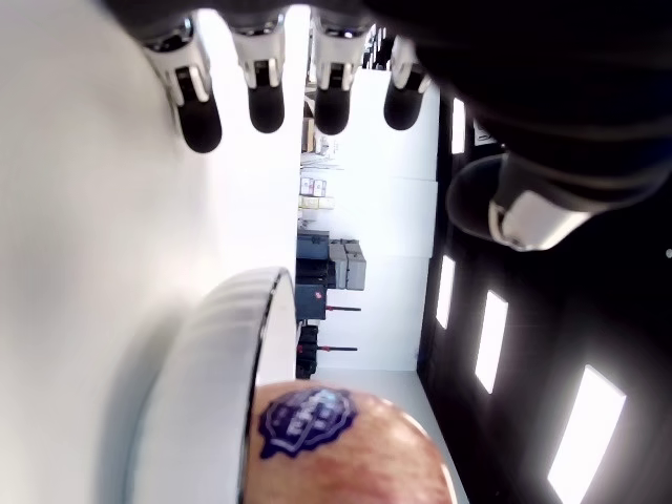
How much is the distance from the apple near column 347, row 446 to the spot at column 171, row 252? about 0.083 metres
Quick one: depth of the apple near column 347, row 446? about 0.073 metres
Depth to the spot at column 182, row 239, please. about 0.138 metres
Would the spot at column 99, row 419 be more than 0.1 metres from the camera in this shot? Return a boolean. false
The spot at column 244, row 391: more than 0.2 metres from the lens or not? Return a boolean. false
